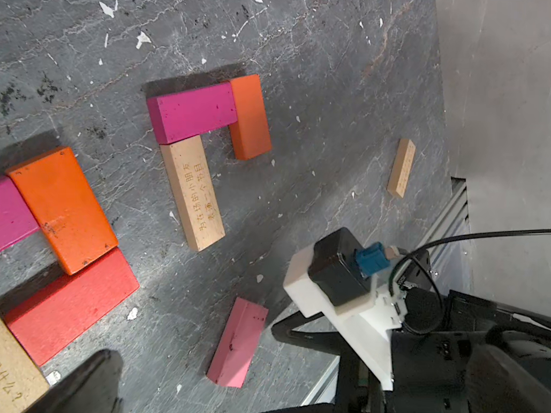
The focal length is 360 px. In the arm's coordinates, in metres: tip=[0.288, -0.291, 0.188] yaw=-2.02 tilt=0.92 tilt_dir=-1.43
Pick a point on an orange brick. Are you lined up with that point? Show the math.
Orange brick: at (49, 179)
Going straight down, the gripper lands at: (91, 267)
Error right in the picture: about -0.020 m
Error up in the picture: about 0.046 m
Picture right, in the arm's axes = (cos(yaw), sin(yaw)) = (cos(-2.02), sin(-2.02)) = (-0.434, -0.901)
Picture up, in the arm's axes = (-sin(yaw), cos(yaw)) = (0.901, -0.434)
Move = error right * picture right + error up * picture up = -0.020 * (-0.434, -0.901) + 0.046 * (0.901, -0.434) = (0.050, -0.002) m
New position = tip + move = (0.288, -0.291) + (0.050, -0.002) = (0.338, -0.293) m
Distance to move = sqrt(0.050^2 + (-0.002)^2) = 0.050 m
Lined up (within 0.02 m)? 0.050 >= 0.02, so no
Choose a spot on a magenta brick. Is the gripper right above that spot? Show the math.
Magenta brick: at (192, 112)
Going straight down, the gripper lands at: (91, 267)
Error right in the picture: about 0.062 m
Error up in the picture: about 0.086 m
Picture right, in the arm's axes = (cos(yaw), sin(yaw)) = (cos(-2.02), sin(-2.02)) = (-0.434, -0.901)
Picture up, in the arm's axes = (-sin(yaw), cos(yaw)) = (0.901, -0.434)
Move = error right * picture right + error up * picture up = 0.062 * (-0.434, -0.901) + 0.086 * (0.901, -0.434) = (0.051, -0.093) m
New position = tip + move = (0.288, -0.291) + (0.051, -0.093) = (0.339, -0.384) m
Distance to move = sqrt(0.051^2 + (-0.093)^2) = 0.106 m
Lined up (within 0.02 m)? 0.106 >= 0.02, so no
